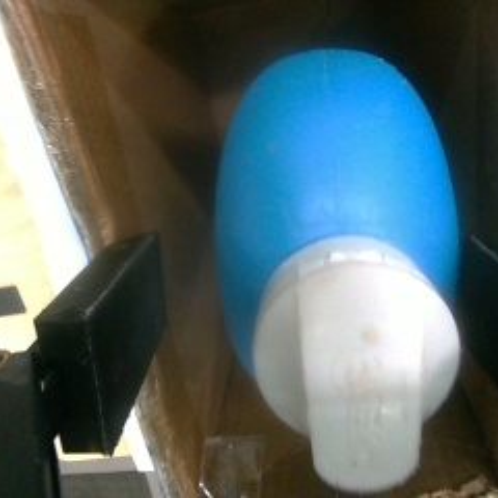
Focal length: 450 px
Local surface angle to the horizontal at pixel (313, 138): 44 deg
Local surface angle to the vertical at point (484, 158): 8 deg
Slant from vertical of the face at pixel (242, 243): 46 deg
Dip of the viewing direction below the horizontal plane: 67 deg
